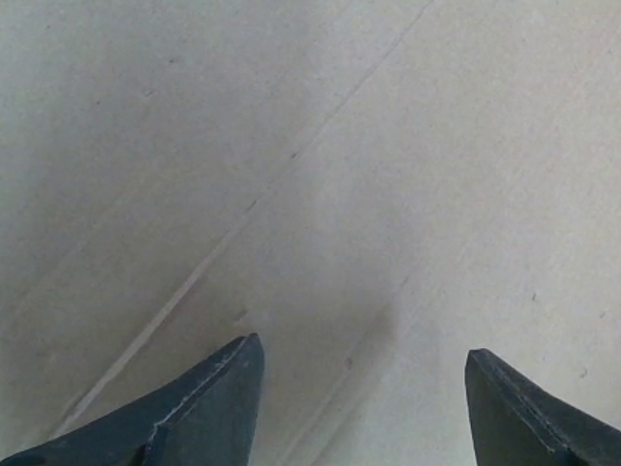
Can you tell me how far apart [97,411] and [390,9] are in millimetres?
130

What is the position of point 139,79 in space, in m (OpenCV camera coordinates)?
(-0.039, -0.035, 0.140)

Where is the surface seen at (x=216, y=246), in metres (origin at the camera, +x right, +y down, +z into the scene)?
(-0.023, 0.004, 0.147)

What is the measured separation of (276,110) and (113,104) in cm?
3.9

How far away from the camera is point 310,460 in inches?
6.21

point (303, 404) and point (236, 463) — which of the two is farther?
point (303, 404)

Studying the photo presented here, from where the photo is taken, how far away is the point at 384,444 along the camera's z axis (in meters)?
0.167

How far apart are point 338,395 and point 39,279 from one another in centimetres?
8.2

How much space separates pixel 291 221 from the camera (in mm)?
155

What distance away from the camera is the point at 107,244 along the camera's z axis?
0.137m

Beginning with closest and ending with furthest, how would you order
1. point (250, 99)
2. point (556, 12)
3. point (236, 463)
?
point (236, 463) < point (250, 99) < point (556, 12)

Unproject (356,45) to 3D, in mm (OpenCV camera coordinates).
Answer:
(13, -51, 163)

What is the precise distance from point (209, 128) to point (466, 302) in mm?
94

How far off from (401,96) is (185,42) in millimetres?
61

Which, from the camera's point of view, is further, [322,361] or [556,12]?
[556,12]

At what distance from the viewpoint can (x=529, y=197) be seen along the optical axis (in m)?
0.190

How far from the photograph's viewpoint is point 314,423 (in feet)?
0.520

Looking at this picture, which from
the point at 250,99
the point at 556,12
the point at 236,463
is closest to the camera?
the point at 236,463

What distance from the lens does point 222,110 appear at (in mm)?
148

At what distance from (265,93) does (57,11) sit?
0.049m

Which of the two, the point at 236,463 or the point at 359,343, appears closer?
the point at 236,463

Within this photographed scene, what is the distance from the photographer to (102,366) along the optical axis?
136 millimetres

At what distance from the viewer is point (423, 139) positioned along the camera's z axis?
172 millimetres
